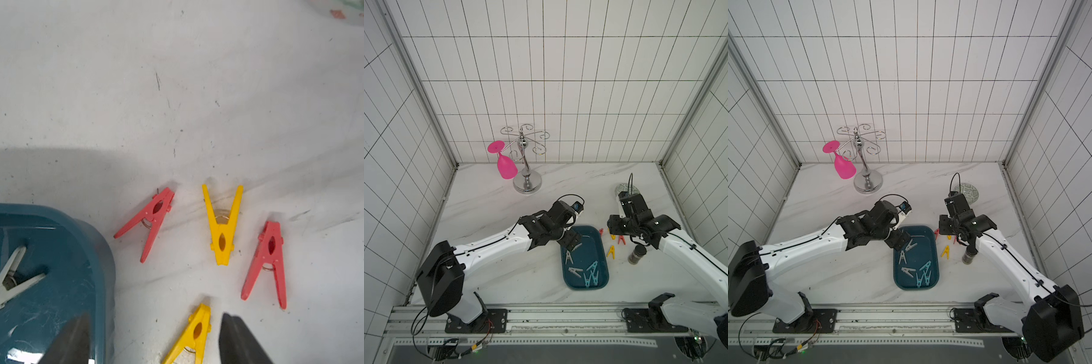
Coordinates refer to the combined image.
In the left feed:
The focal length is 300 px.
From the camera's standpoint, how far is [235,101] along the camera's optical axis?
23.8 centimetres

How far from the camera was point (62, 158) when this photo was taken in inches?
9.59

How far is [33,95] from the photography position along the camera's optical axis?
0.25m

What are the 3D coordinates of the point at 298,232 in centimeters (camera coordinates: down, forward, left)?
(3.4, 22.9, -8.4)

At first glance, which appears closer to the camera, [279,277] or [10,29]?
[279,277]

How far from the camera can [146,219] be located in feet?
0.77

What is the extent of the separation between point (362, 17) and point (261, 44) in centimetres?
7.0

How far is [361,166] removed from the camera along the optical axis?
0.23 meters

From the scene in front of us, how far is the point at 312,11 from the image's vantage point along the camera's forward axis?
24.0cm

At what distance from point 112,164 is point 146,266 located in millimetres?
80

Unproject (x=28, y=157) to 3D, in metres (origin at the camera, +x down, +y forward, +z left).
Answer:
(-0.020, 0.246, 0.134)

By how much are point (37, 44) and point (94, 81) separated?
0.07 meters

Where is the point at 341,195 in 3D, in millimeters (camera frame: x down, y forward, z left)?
(9, 229, -115)

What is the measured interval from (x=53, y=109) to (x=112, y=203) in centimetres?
9.4

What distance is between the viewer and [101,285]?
0.17 meters

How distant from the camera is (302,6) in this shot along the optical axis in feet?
0.79

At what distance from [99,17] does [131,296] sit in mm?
222

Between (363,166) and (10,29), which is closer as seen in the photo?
(363,166)

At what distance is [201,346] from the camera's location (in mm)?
217

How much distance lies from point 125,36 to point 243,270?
203 mm
